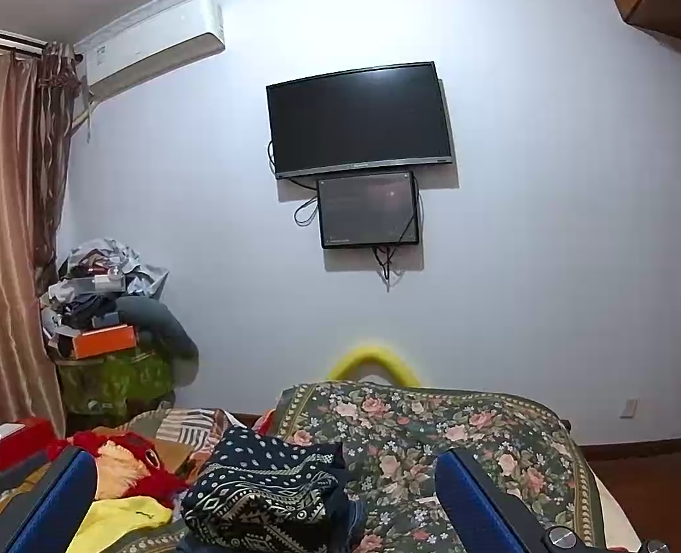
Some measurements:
If you measured from the camera, would the spot at pixel (409, 294) or the yellow garment seen at (120, 528) be closer? Tell me briefly.

The yellow garment seen at (120, 528), I think.

Please tell me the depth of the spot at pixel (267, 533) as seen from the camera. Use centimetres. Roughly is fine. Tell me briefly.

Close to 42 cm.

Say how much deeper the spot at pixel (422, 189) sits than the spot at pixel (457, 546). Use centimetres. Roughly is fine. Tell me briefly.

Estimated 112 cm.

Which is at less depth: the spot at pixel (194, 372) or the spot at pixel (406, 208)? Tell me briefly.

the spot at pixel (406, 208)

Q: distance between the spot at pixel (194, 372) and the yellow garment seen at (120, 528) (centimetres)? Roughly is fine. Tell me briefly.

approx 145 cm

If you stretched a string from the spot at pixel (457, 546) straight to the spot at pixel (406, 208), how long would it be (centimetres)? Roughly is fine. Tell me briefly.

The distance is about 125 cm.

Distance of the spot at pixel (476, 70) from the lens (centimetres)? Roughly is fine. Tell me briefly.

About 148 cm from the camera.

